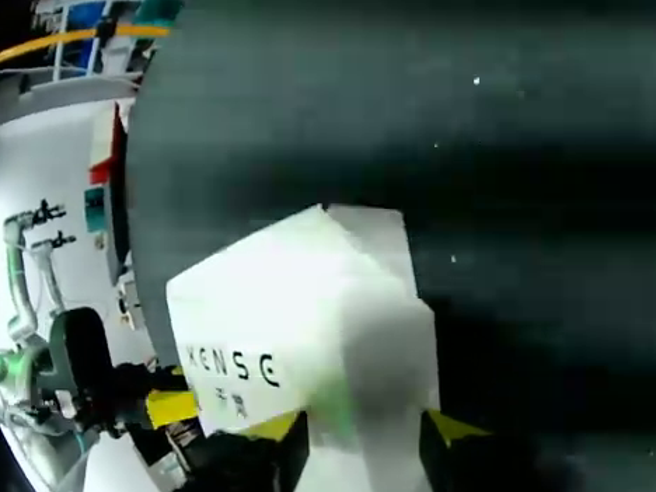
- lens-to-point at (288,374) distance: 11 cm
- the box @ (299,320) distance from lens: 10 cm
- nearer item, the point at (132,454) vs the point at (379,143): the point at (379,143)
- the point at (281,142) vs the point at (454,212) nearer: the point at (454,212)
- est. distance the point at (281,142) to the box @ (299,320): 11 cm
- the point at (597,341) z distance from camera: 6 cm
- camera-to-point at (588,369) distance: 7 cm
